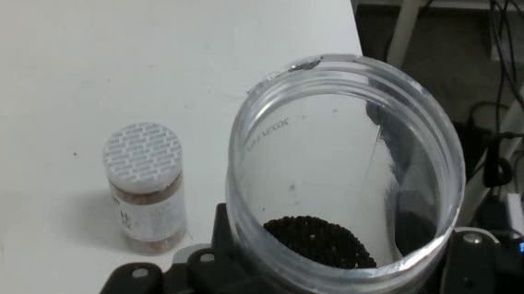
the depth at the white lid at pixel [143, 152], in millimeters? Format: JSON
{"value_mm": 451}
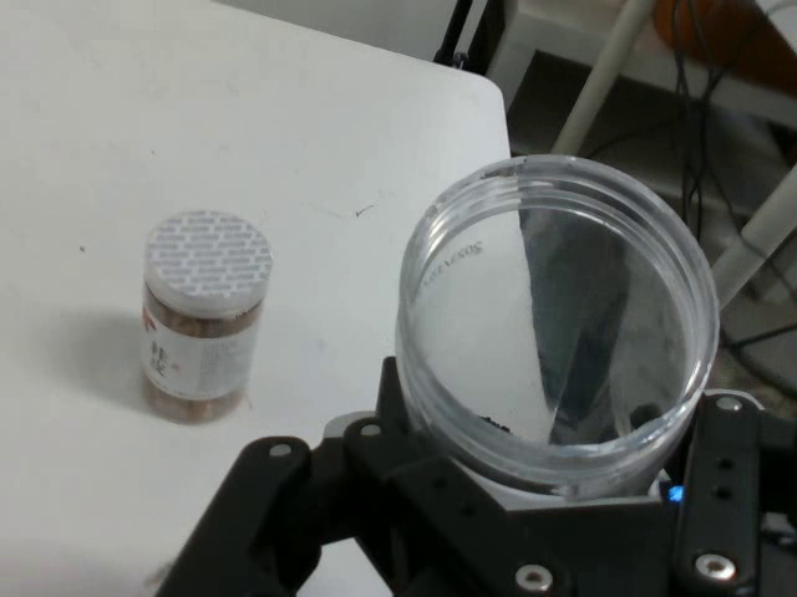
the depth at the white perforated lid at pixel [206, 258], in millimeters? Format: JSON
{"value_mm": 387}
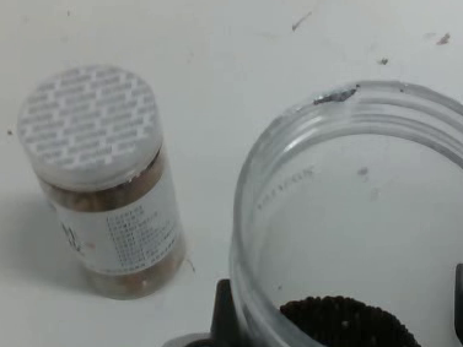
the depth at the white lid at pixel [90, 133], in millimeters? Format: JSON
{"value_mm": 332}
